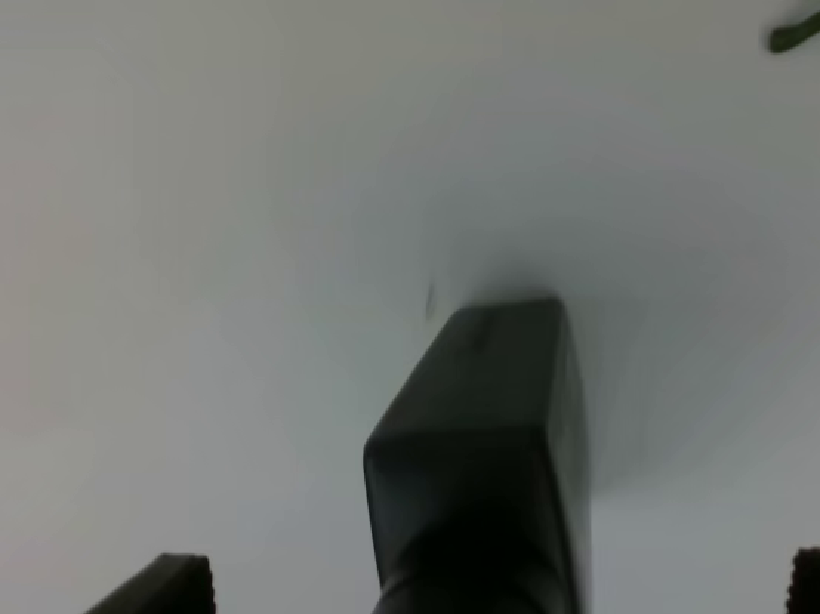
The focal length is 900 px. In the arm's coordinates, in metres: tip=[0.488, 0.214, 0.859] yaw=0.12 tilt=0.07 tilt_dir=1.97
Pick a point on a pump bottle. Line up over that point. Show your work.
Pump bottle: pixel (481, 474)
Going straight down, the gripper lands at: (506, 496)
Error right in the picture ≈ -0.004 m
Error up in the picture ≈ 0.005 m
Picture right, in the arm's axes = (cos(yaw), sin(yaw)) = (cos(0.12), sin(0.12)) = (0.993, 0.120)
Picture up, in the arm's axes = (-sin(yaw), cos(yaw)) = (-0.120, 0.993)
Move = error right × picture right + error up × picture up = -0.004 × (0.993, 0.120) + 0.005 × (-0.120, 0.993) = (-0.005, 0.004) m
Goal = tip + move = (0.488, 0.214) + (-0.005, 0.004) = (0.483, 0.218) m
Distance to move = √((-0.005)² + 0.004²) = 0.006 m
Already lined up (within 0.02 m)? 0.006 < 0.02, so yes
